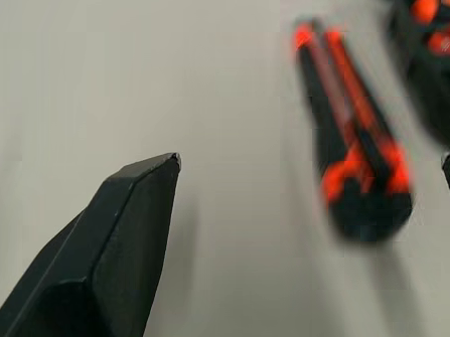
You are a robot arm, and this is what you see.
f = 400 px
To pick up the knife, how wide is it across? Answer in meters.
0.033
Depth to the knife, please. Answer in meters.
0.172
